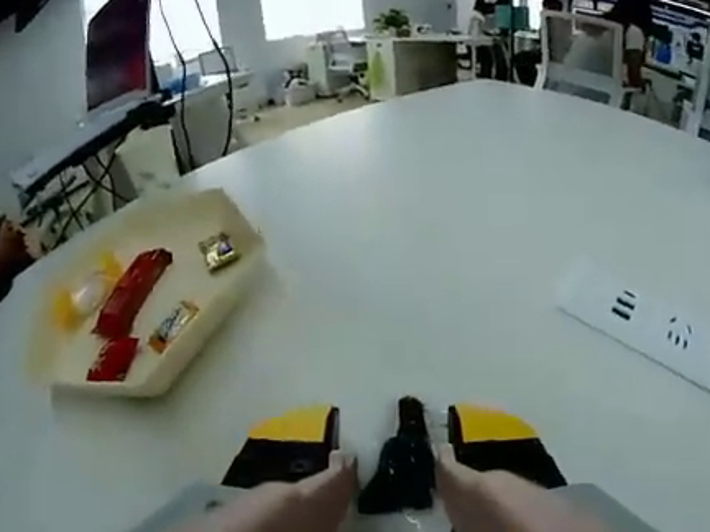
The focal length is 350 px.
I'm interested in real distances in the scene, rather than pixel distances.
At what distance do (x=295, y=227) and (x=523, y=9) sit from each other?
3676 millimetres

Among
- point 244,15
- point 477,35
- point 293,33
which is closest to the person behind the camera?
point 477,35

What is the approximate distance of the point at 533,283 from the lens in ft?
0.64

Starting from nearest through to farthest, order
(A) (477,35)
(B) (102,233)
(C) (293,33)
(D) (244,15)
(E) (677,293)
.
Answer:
(E) (677,293)
(B) (102,233)
(A) (477,35)
(D) (244,15)
(C) (293,33)

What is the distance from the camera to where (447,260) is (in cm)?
22.4

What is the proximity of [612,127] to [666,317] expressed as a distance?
0.43 meters

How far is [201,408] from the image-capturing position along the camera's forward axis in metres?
0.16

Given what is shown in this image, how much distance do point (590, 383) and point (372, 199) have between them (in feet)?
0.74

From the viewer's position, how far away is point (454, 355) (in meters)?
0.17

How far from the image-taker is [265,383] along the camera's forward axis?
169 millimetres

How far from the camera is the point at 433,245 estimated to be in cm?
23.8

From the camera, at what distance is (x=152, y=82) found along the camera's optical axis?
1.375 ft

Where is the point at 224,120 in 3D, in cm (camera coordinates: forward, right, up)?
(205.2, -89.4, 94.4)

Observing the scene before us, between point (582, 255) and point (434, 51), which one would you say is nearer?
point (582, 255)

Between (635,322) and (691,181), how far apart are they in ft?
0.98

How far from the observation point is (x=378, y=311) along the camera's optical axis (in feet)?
0.65

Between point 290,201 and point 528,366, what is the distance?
0.816ft

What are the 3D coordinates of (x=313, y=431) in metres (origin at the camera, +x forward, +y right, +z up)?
(0.090, -0.013, -0.047)

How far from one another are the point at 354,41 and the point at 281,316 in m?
4.16

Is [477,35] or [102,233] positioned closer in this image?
[102,233]

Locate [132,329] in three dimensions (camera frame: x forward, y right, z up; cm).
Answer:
(20.2, -15.5, -4.5)

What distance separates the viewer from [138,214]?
11.25 inches
